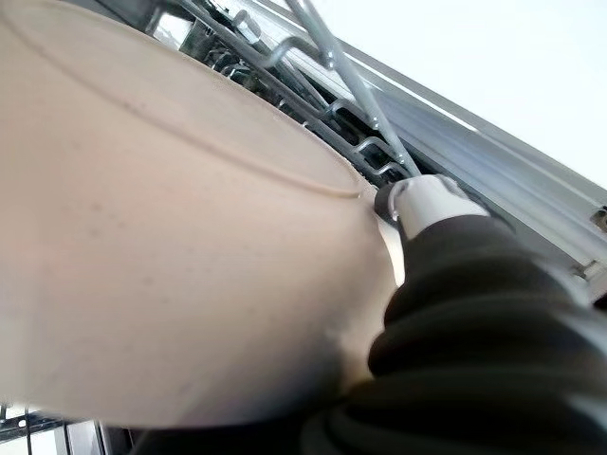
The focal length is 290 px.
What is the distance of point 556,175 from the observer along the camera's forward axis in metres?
0.16

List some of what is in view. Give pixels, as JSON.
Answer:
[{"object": "cream round plate", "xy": [162, 246]}]

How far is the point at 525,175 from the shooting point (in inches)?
6.52

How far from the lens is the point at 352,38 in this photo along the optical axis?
0.766ft

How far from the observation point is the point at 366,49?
0.742 feet
